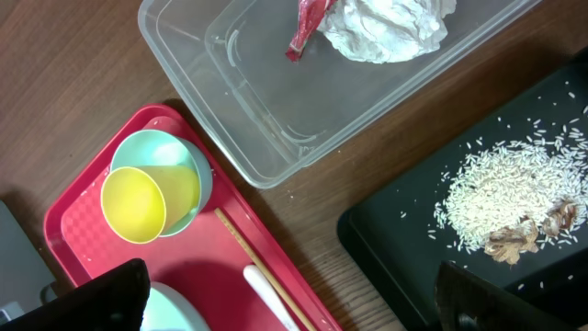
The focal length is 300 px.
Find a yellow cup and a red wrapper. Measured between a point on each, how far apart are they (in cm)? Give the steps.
Yellow cup: at (150, 194), depth ≈ 30.6 cm
Red wrapper: at (307, 18), depth ≈ 28.4 cm
Difference across the image ≈ 23.4 cm
Depth difference = 30.6 − 28.4 = 2.2 cm
Straight-line distance = √(difference across the image² + depth difference²) = √(23.4² + 2.2²) = 23.5 cm
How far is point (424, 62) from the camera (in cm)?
28.2
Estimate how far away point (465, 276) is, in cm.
8.0
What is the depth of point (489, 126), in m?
0.276
